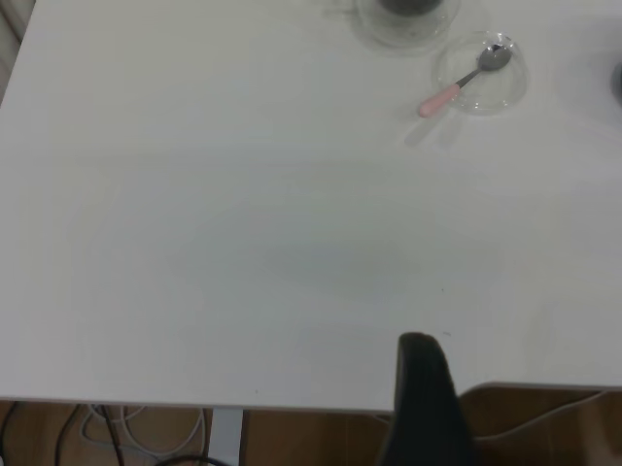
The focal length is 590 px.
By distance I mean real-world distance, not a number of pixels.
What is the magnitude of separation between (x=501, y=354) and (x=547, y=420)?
81.4 centimetres

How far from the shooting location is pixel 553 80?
572 mm

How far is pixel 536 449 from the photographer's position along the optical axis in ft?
3.76

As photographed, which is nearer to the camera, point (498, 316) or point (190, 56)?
point (498, 316)

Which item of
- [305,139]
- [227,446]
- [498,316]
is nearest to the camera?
[498,316]

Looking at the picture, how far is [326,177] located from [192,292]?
0.507ft

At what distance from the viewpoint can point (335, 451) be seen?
1139 mm

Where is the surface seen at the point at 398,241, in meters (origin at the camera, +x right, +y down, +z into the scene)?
(0.069, 0.001, 0.503)

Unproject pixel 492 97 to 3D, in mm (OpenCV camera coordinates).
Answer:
(164, -135, 565)

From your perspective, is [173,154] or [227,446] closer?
[173,154]

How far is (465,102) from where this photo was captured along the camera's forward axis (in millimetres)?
563

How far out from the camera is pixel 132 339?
47.0 cm

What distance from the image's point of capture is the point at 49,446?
117.7cm

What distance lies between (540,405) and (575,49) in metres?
0.81

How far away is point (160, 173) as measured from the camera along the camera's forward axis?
53.4 centimetres

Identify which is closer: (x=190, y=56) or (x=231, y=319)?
(x=231, y=319)

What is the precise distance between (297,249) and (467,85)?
0.23 m

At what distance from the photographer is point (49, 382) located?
1.498 feet

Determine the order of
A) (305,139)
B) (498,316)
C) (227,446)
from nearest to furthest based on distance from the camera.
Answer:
(498,316), (305,139), (227,446)

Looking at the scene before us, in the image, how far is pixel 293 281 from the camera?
0.49 meters

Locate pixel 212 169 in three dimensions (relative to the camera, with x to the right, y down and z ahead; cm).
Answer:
(-9.5, -6.4, 53.6)

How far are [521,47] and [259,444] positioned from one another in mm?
863

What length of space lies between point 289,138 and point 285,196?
6.2 centimetres
